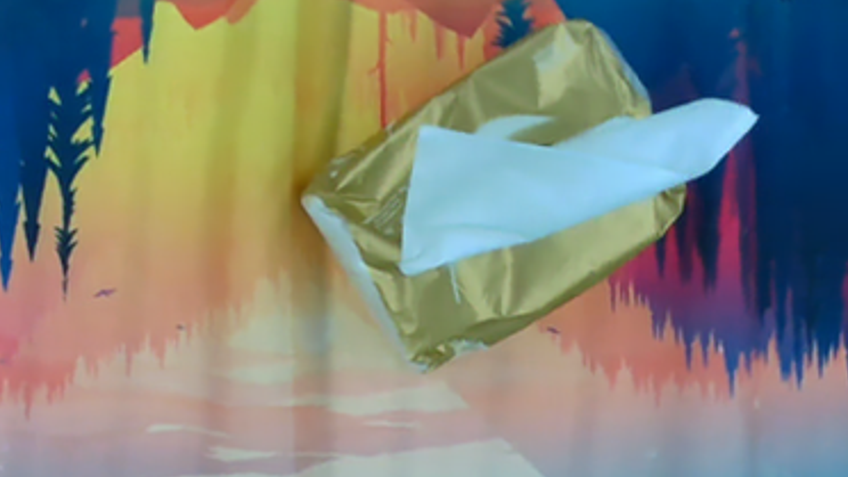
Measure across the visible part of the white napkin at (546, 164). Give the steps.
True span ≈ 12.3 cm
Edge pixels: (405, 204), (745, 108)
Apparent span = sqrt((745 - 405)^2 + (204 - 108)^2) = 353 px
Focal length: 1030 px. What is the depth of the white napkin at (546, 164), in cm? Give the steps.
Distance from the camera = focal length * true span / apparent span = 1030 * 12.3 / 353 = 35.9 cm
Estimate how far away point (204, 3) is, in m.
0.43
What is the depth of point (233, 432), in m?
0.44
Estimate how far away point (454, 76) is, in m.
0.44
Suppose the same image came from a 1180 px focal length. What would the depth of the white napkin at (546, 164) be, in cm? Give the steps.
Distance from the camera = focal length * true span / apparent span = 1180 * 12.3 / 353 = 41.1 cm
